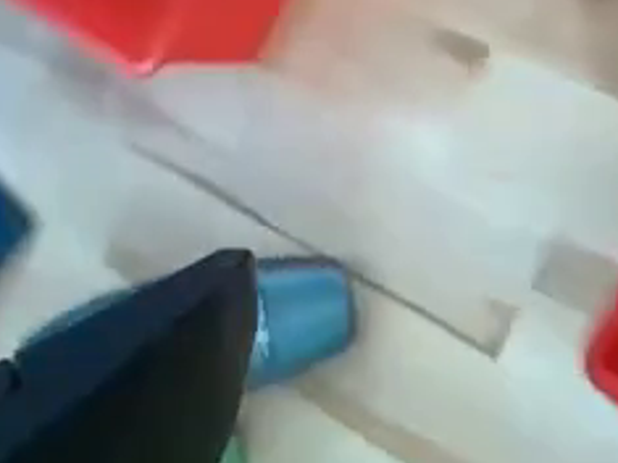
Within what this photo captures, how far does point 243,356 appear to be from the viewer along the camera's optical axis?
106 millimetres

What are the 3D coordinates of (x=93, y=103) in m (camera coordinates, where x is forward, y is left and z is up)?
(0.353, 0.081, 0.051)

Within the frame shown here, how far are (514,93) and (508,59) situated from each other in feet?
0.037

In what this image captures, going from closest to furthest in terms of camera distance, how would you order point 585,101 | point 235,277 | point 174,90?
point 235,277 → point 585,101 → point 174,90

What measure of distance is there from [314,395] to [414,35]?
4.87 inches

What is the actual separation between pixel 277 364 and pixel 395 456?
0.047 metres

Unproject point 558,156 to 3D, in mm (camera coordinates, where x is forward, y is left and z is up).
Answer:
(251, -76, 23)

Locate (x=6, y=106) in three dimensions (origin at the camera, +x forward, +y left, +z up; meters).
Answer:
(0.377, 0.120, 0.052)

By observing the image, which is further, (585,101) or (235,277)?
(585,101)

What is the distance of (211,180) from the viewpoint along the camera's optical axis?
32.1 cm

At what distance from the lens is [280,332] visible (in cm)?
27.4

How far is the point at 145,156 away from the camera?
33.7 centimetres

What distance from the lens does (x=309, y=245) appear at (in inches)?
11.73

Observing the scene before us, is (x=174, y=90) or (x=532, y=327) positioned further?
(x=174, y=90)

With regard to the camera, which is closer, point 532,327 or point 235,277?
point 235,277

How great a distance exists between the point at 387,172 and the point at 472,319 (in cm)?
5.6

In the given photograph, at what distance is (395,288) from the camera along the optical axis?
280 mm

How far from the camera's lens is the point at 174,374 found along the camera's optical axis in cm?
9.0

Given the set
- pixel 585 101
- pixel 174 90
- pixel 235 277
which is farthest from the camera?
pixel 174 90

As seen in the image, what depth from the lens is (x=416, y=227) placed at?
27.6 cm

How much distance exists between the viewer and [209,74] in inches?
12.73

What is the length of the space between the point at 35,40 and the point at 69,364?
317 millimetres
